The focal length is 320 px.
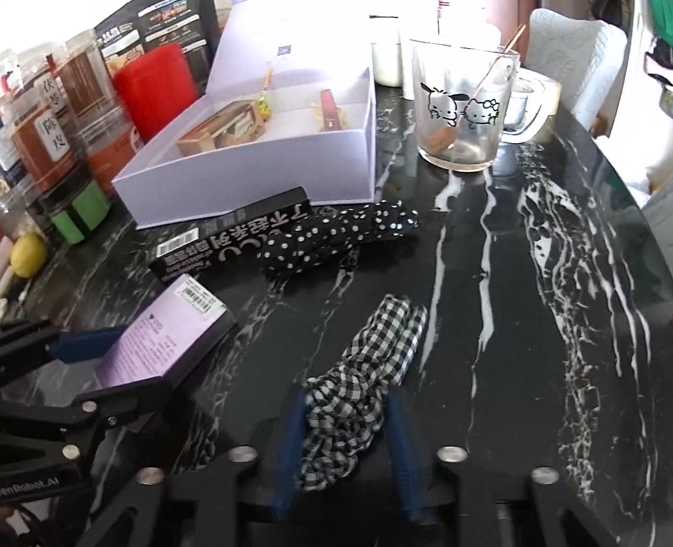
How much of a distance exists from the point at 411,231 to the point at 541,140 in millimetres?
235

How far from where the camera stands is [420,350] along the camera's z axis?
0.478ft

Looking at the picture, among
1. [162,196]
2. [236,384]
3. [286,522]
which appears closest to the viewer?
[286,522]

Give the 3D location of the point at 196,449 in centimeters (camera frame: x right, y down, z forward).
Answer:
(-7.0, 8.4, 12.6)

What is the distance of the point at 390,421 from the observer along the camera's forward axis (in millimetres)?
94

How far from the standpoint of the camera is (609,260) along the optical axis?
0.536ft

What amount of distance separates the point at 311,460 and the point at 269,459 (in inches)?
1.54

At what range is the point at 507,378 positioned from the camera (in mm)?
128

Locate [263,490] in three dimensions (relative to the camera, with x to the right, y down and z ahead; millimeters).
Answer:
(-19, 53, 63)

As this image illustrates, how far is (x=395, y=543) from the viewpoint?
8.9 cm

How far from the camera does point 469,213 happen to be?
8.11 inches

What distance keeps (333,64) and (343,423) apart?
38.4 cm

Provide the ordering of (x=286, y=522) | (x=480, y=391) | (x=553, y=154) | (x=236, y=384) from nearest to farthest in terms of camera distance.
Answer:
(x=286, y=522), (x=480, y=391), (x=236, y=384), (x=553, y=154)

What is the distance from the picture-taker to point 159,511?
0.047 metres

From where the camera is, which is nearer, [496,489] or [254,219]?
[496,489]

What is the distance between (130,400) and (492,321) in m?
0.184

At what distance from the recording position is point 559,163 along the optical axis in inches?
9.70

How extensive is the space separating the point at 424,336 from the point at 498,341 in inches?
1.53

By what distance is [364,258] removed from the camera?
0.623 ft

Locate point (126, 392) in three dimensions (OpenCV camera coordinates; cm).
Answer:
(-9.8, 5.1, 11.4)

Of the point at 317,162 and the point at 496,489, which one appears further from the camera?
the point at 317,162

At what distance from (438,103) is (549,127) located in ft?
0.779

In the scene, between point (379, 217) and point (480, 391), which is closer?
point (480, 391)
